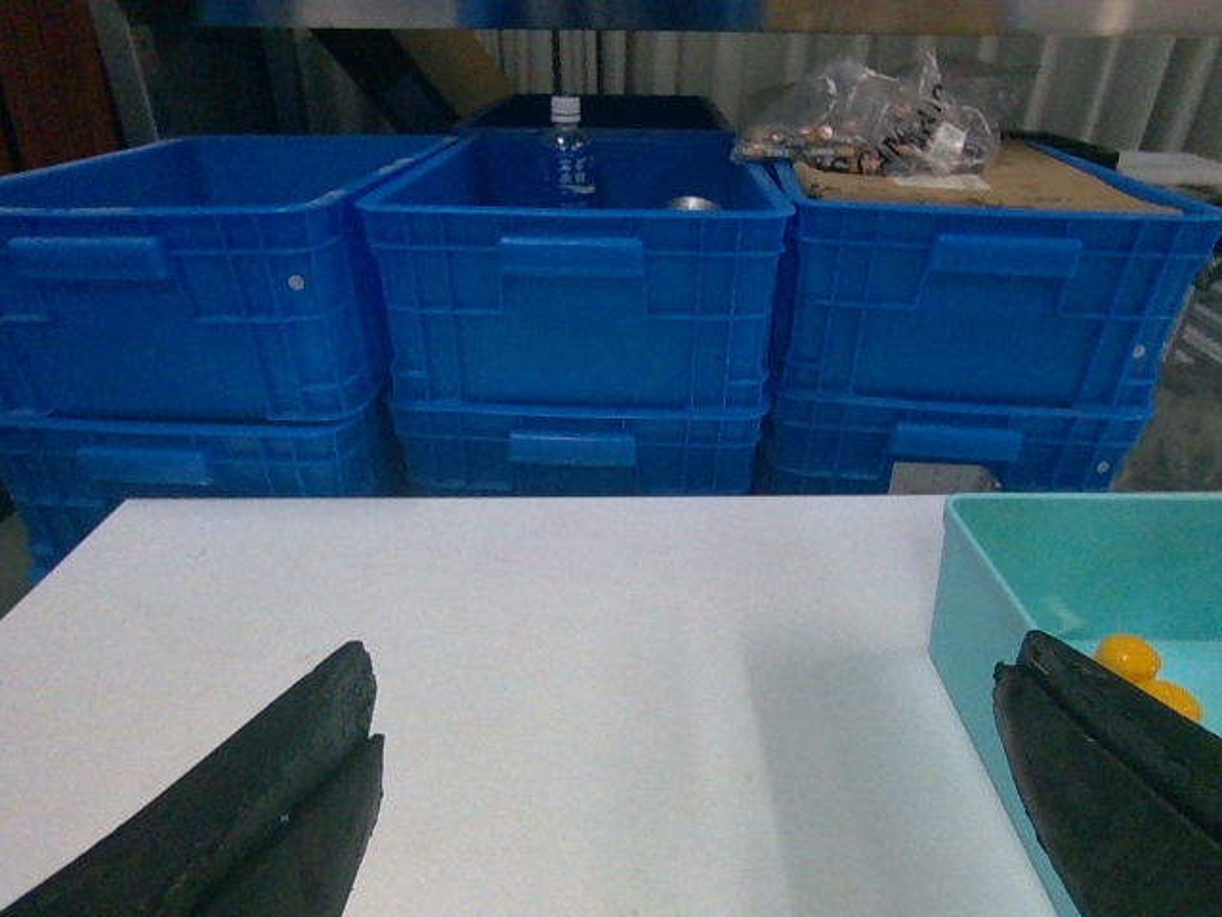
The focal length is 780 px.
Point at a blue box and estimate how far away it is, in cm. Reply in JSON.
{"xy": [625, 304], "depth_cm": 57.7}
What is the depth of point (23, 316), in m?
0.554
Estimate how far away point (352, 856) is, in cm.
9.3
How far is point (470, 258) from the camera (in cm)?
56.2
